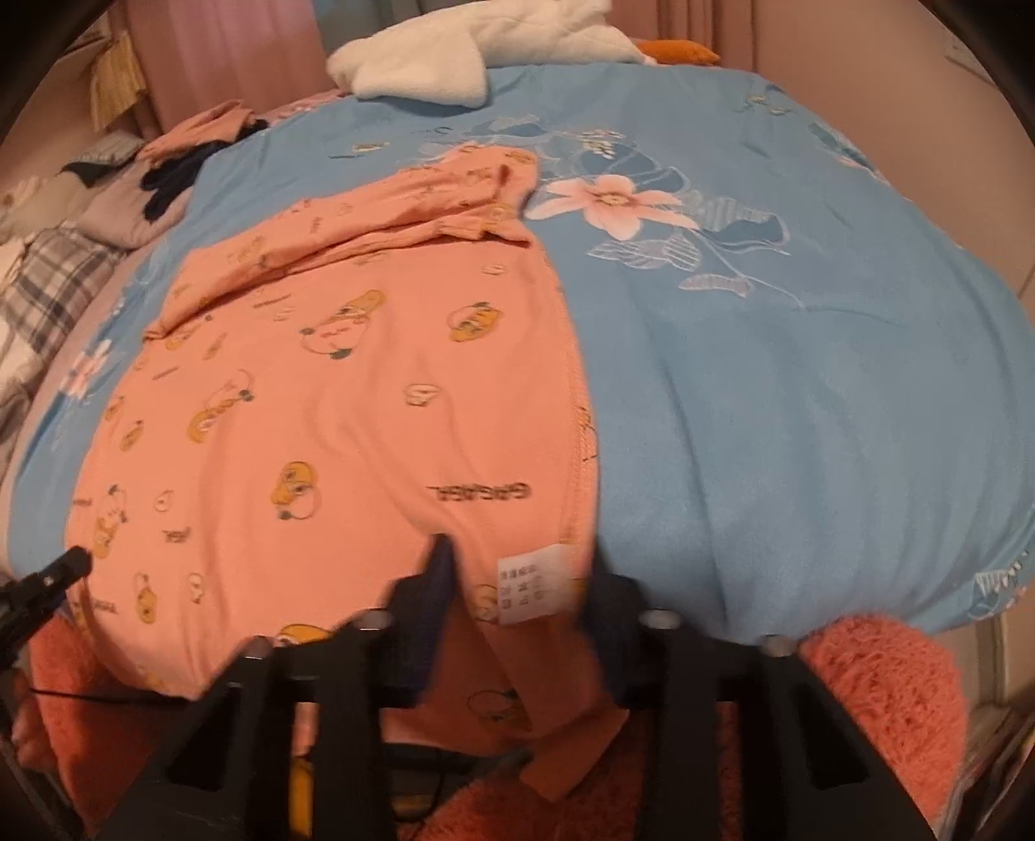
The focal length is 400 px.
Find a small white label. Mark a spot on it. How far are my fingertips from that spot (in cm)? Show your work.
Where the fingertips would meet: at (520, 555), depth ~ 12.9 cm
Small white label: at (533, 582), depth ~ 10.9 cm
Ahead = object depth - fingertip depth = 10.9 - 12.9 = -2.0 cm
Right of the fingertips ~ 0.4 cm
Down from the fingertips ~ 0.3 cm
Straight-line distance = sqrt(ahead**2 + right**2 + down**2) = sqrt((-2.0)**2 + 0.4**2 + 0.3**2) = 2.1 cm
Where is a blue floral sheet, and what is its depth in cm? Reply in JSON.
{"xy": [814, 381], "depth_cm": 13.5}
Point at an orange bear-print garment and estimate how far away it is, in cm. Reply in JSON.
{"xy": [357, 378], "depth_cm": 16.1}
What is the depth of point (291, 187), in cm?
38.5
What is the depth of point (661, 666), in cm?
6.7
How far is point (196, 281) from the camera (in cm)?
25.2
